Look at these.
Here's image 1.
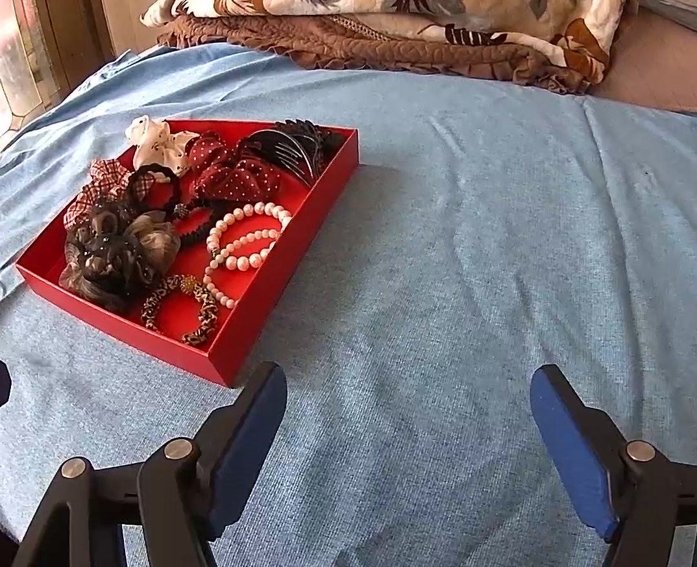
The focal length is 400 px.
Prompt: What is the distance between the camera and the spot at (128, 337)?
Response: 225 mm.

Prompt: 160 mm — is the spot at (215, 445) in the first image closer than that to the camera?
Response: Yep.

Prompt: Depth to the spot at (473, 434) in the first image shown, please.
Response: 182 mm.

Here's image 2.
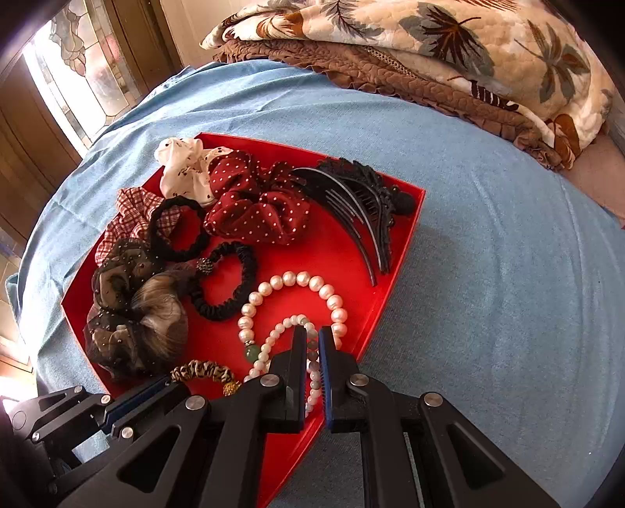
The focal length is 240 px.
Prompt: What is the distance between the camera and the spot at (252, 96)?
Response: 310 mm.

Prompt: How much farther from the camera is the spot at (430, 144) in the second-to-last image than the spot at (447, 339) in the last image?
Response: 226 mm.

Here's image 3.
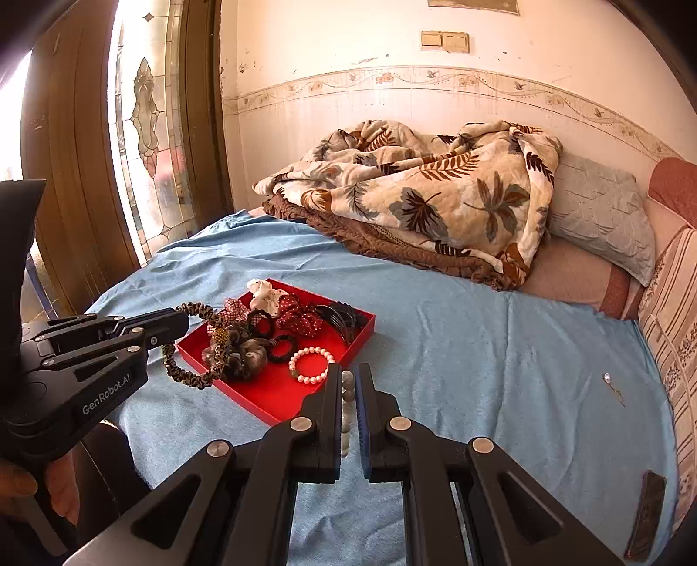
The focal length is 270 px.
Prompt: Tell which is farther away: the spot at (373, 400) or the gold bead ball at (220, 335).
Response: The gold bead ball at (220, 335).

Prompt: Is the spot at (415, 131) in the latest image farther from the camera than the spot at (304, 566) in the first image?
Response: Yep.

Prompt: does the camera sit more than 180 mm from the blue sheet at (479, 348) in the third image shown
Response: Yep.

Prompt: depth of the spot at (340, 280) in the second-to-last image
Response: 160 mm.

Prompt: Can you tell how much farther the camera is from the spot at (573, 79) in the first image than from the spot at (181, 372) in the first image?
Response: 219 mm.

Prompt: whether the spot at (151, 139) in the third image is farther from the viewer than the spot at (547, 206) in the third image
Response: Yep.

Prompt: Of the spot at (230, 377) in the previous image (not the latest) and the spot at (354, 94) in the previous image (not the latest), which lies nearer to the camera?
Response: The spot at (230, 377) in the previous image (not the latest).

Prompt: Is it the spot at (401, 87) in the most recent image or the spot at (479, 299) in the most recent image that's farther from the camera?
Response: The spot at (401, 87) in the most recent image.

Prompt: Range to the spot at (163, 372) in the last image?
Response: 345 mm.

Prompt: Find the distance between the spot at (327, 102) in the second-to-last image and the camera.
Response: 281 mm.

